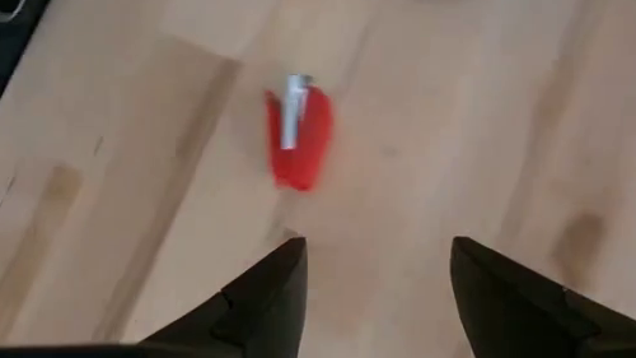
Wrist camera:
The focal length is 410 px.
**Question:** How far apart are the jaw tips and the red stapler at (298, 135)? A rough figure will do.
**Answer:** 7 centimeters

